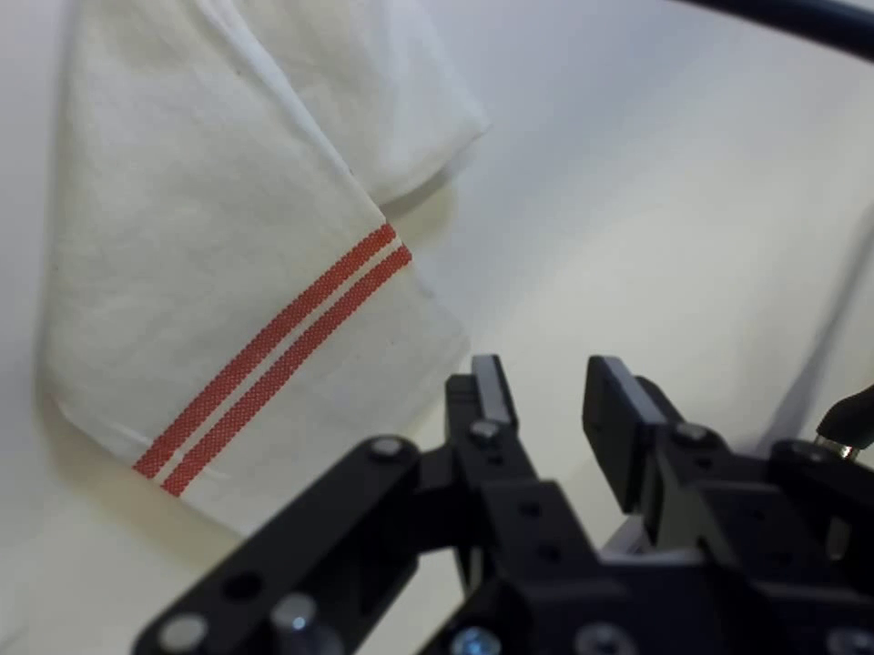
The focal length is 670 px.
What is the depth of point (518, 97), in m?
0.315
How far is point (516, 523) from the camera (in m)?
0.095
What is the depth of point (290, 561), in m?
0.094
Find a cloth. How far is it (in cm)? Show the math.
Position in the image: (204, 228)
Edges: (51, 246), (415, 274)
Size in pixels = √((415 − 51)² + (274 − 246)²) = 365 px
Real size ≈ 14.5 cm
Depth = focal length × real size ÷ size in pixels = 670 × 14.5 ÷ 365 = 26.6 cm
